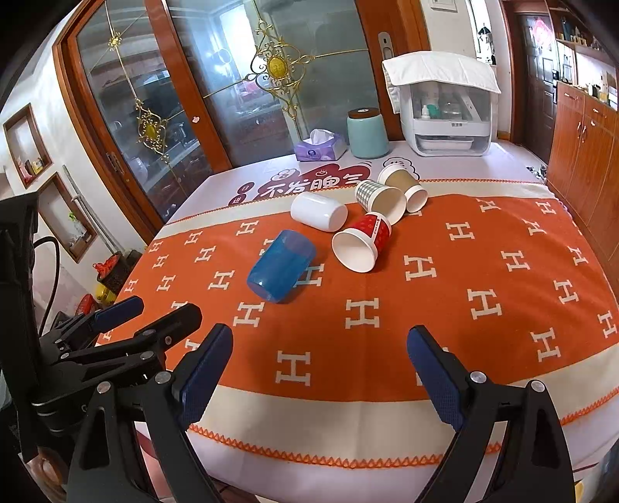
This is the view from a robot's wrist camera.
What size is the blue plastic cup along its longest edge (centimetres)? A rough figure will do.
12 cm.
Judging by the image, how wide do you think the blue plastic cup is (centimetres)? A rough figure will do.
7 cm.
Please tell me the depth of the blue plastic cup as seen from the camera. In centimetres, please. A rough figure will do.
34 cm.
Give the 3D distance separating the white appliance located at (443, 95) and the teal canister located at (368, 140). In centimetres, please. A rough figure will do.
26 cm.
